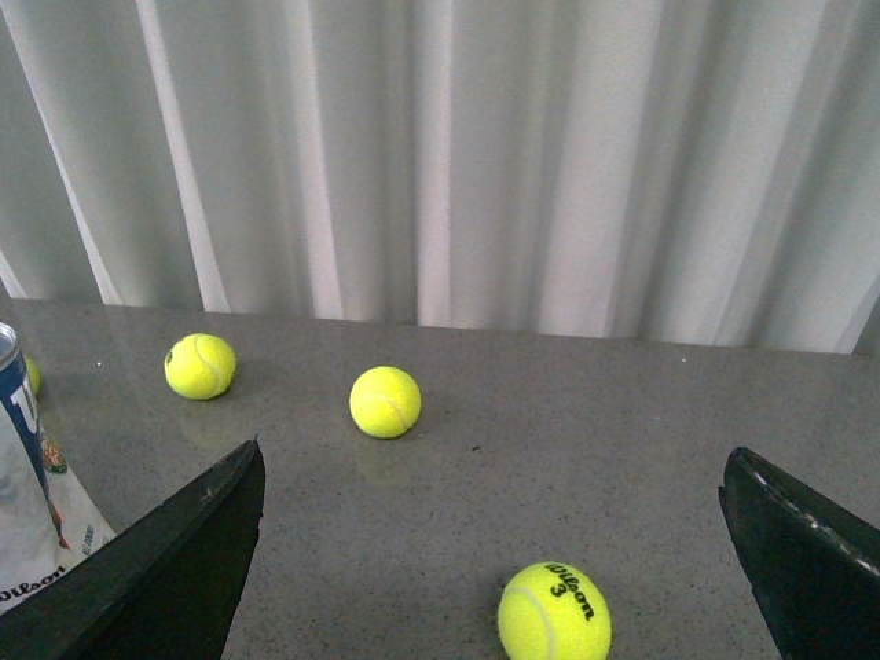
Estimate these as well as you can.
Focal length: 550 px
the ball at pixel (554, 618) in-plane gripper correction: Right: 2 inches; down: 9 inches.
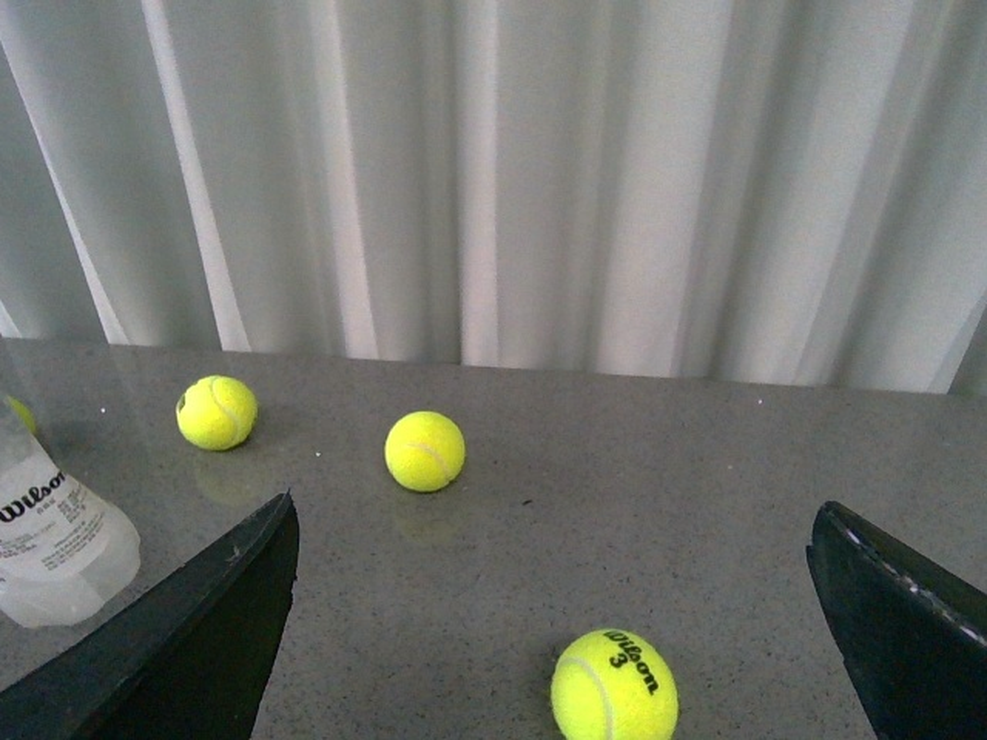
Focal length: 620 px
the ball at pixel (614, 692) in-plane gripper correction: Right: 2 inches; down: 9 inches.
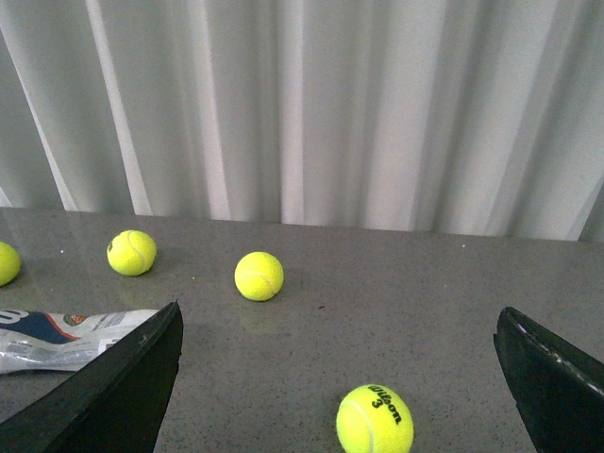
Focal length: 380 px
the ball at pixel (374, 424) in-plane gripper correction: Right: 2 inches; down: 9 inches.
